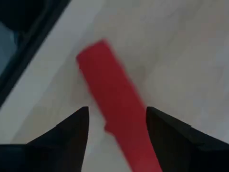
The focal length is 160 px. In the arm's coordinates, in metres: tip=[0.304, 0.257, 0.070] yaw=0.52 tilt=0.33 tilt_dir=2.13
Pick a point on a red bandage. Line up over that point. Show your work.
Red bandage: pixel (116, 120)
Where the gripper would land: (114, 105)
Offset right in the image ~ 0.001 m
Offset up in the image ~ -0.014 m
Image right, in the arm's axes = (cos(yaw), sin(yaw)) = (cos(0.52), sin(0.52)) = (0.868, 0.497)
Image up, in the arm's axes = (-sin(yaw), cos(yaw)) = (-0.497, 0.868)
Move = offset right * image right + offset up * image up = 0.001 * (0.868, 0.497) + (-0.014) * (-0.497, 0.868) = (0.008, -0.012) m
New position = tip + move = (0.304, 0.257) + (0.008, -0.012) = (0.312, 0.245) m
Length of the move = sqrt(0.008**2 + (-0.012)**2) = 0.014 m
Lined up before the move (within 0.02 m)? 0.014 < 0.02, so yes
